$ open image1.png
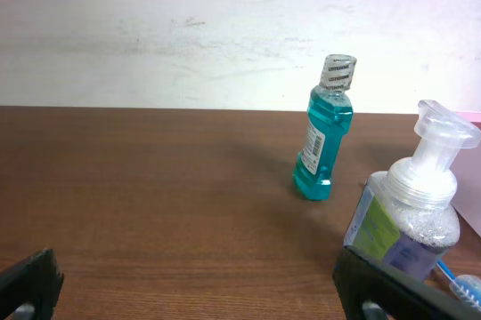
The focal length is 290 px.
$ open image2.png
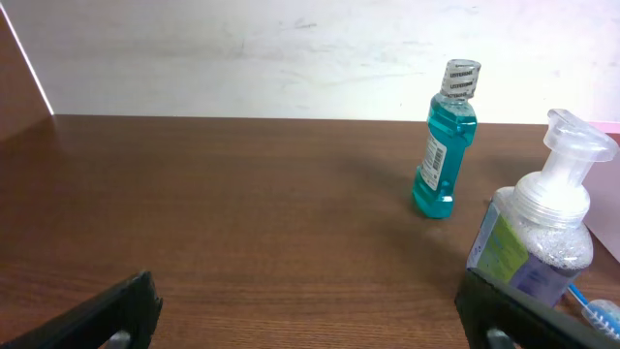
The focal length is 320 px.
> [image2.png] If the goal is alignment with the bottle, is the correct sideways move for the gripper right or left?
right
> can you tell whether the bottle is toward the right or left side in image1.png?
right
